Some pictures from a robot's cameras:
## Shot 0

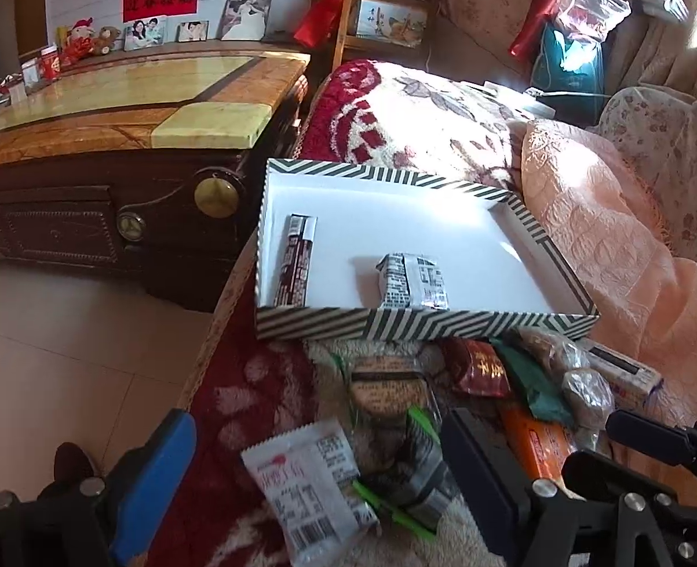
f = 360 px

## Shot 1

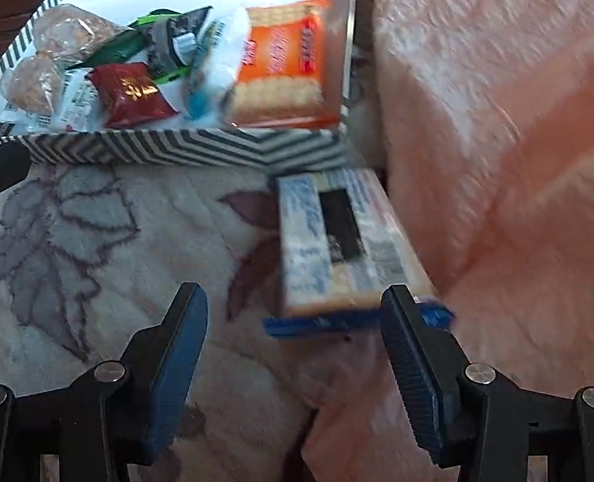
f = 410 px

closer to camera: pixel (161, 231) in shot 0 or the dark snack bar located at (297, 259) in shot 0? the dark snack bar located at (297, 259) in shot 0
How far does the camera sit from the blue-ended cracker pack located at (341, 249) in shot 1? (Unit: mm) 169 mm
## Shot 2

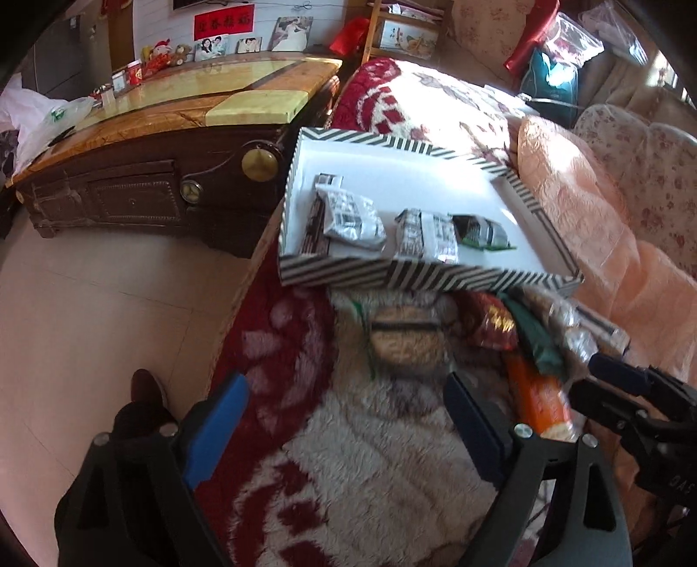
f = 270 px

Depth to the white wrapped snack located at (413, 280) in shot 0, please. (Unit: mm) 289 mm
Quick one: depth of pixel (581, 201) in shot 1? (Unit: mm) 120 mm
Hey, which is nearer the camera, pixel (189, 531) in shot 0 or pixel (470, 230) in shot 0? pixel (189, 531) in shot 0
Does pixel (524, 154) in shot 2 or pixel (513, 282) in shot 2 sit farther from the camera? pixel (524, 154) in shot 2
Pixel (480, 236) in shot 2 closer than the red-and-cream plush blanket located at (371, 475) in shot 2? no
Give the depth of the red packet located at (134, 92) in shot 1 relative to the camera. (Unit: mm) 237 mm
